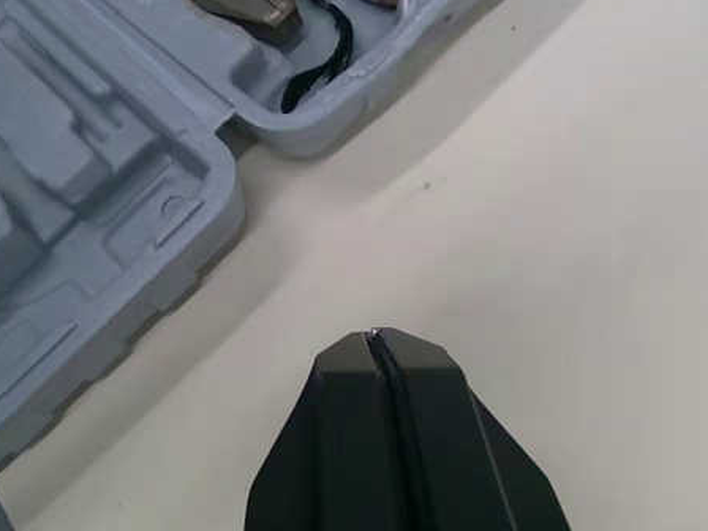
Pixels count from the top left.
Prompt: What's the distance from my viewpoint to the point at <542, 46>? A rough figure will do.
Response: 19 centimeters.

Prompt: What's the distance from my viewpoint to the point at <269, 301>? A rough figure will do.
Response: 17 centimeters.

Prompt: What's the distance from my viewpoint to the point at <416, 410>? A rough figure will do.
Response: 7 centimeters.

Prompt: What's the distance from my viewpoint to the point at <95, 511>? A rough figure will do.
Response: 15 centimeters.

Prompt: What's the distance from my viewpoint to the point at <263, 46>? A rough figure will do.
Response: 19 centimeters.

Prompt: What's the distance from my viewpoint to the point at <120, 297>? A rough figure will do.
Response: 15 centimeters.

